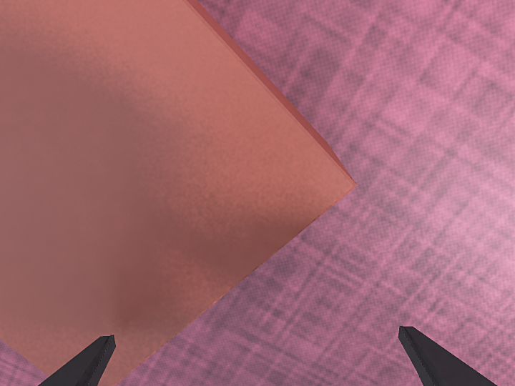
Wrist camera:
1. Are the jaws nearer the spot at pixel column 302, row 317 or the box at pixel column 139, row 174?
the box
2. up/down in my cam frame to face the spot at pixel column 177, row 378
down
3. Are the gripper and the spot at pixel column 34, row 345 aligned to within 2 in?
no
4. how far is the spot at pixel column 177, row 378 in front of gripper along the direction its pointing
2.9 in
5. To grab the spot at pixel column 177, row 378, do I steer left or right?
left
